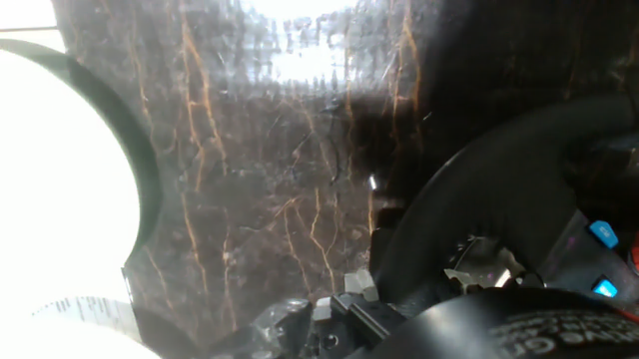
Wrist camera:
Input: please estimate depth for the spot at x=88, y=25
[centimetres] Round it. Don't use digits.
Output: Thirty-one centimetres.
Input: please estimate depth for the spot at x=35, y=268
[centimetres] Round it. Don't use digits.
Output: Thirty-eight centimetres.
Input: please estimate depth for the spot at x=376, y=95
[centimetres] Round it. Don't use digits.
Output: Thirty-one centimetres.
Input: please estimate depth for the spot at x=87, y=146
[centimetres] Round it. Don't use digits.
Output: Thirty-four centimetres.
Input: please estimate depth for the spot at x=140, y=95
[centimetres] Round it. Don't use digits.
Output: Thirty-three centimetres.
